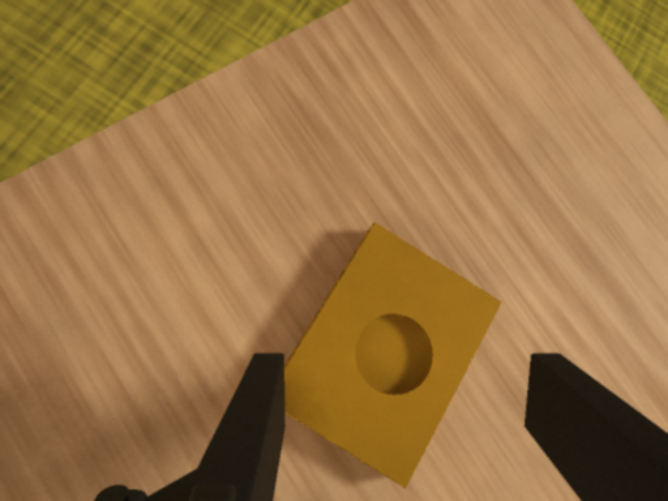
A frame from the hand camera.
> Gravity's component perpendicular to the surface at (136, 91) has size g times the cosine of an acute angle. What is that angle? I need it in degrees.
0°
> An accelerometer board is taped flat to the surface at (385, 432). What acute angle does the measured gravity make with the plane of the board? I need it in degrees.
90°
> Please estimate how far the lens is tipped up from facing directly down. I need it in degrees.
12°
